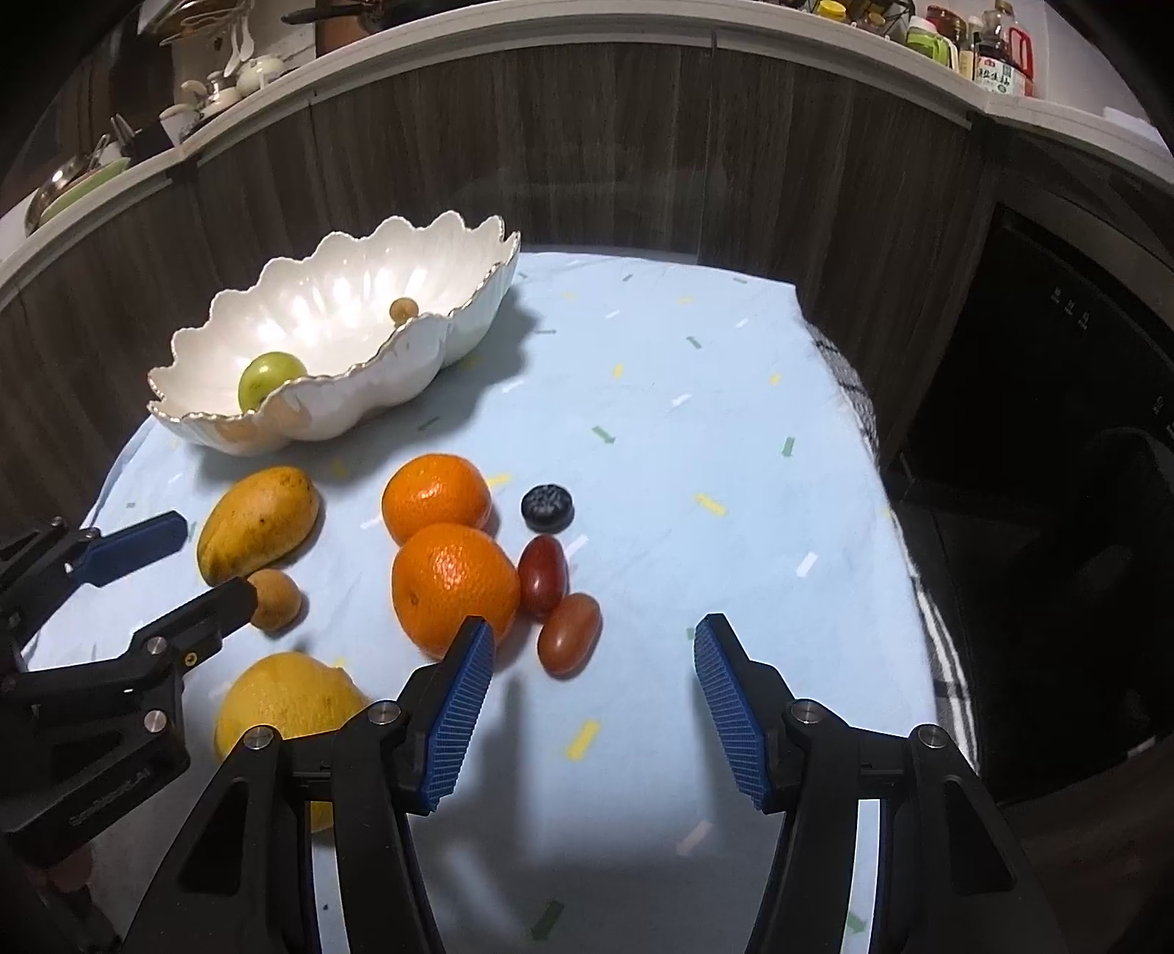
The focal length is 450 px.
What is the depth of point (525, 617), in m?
0.164
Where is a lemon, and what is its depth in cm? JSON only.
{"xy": [295, 693], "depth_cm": 9.6}
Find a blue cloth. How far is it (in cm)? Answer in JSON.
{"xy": [679, 395], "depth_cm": 24.7}
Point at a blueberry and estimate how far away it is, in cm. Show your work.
Pixel: (548, 508)
Edges: (521, 508), (573, 508)
Size in pixels = 573 − 521 = 52 px
True size ≈ 2.2 cm
Distance from the camera = focal length × true size / size in pixels = 450 × 2.2 / 52 = 19.0 cm
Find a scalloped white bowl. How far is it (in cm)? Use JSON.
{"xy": [320, 310], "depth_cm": 32.5}
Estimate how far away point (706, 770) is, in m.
0.124
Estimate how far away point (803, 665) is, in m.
0.144
